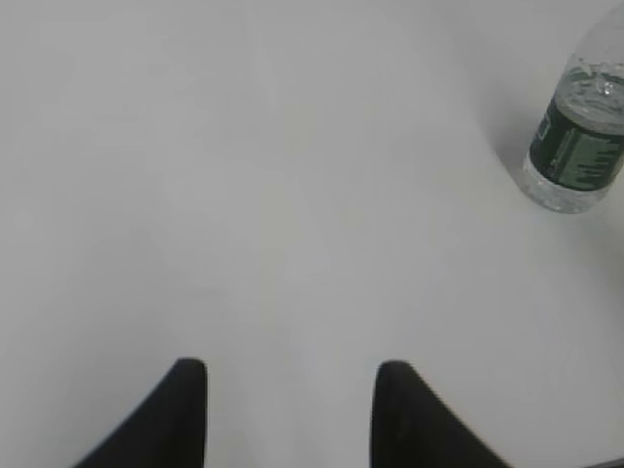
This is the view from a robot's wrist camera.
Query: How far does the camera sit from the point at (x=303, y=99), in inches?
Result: 20.6 in.
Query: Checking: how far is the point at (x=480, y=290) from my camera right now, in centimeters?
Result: 40.8 cm.
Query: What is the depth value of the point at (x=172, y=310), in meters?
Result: 0.393 m.
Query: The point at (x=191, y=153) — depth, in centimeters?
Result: 48.1 cm.
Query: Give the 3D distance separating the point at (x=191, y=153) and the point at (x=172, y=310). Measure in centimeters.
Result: 14.2 cm.
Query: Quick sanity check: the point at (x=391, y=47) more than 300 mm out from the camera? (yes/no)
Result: Yes.
